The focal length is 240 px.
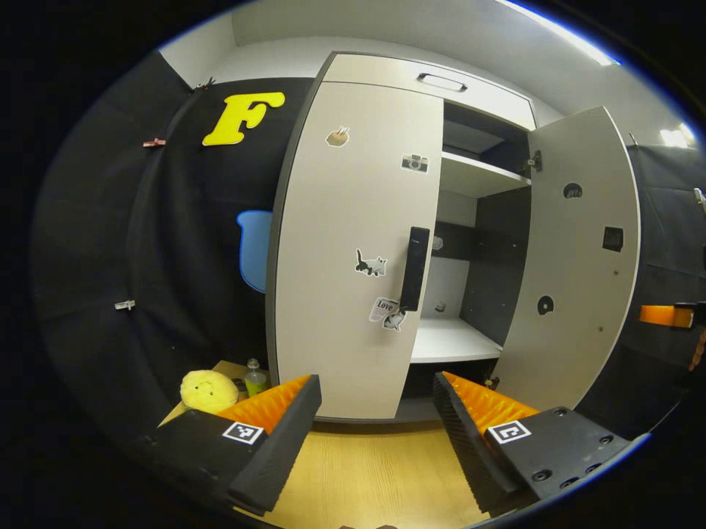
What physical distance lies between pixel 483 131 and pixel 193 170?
0.964m

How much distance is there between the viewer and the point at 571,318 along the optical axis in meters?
0.256

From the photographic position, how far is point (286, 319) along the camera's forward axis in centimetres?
38.9

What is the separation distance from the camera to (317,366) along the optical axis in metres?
0.404

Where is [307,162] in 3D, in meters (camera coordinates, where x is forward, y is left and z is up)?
(0.355, 0.079, 0.194)

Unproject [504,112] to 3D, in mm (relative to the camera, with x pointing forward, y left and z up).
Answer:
(350, -341, 413)

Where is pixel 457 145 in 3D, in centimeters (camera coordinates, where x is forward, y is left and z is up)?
(58.9, -31.1, 42.0)

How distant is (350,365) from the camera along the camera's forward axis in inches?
16.07

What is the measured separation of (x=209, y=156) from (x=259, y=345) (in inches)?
32.36

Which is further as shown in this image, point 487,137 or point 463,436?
point 487,137

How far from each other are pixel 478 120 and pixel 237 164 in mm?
758

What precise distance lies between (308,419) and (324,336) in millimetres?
291

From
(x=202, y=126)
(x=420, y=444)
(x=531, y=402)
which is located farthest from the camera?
(x=202, y=126)

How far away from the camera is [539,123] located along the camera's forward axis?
0.334 metres

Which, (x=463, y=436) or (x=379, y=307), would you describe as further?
(x=379, y=307)

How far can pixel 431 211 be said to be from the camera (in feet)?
1.223

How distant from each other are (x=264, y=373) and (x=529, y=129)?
99.0cm

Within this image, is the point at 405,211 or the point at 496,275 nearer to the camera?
the point at 405,211

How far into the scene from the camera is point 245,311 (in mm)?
759

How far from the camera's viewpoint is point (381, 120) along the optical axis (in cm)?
35.3

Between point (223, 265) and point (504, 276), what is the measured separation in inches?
34.01

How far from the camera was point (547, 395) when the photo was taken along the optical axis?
25.3cm

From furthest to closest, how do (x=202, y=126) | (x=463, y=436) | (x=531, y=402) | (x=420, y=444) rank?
(x=202, y=126) > (x=420, y=444) > (x=531, y=402) > (x=463, y=436)
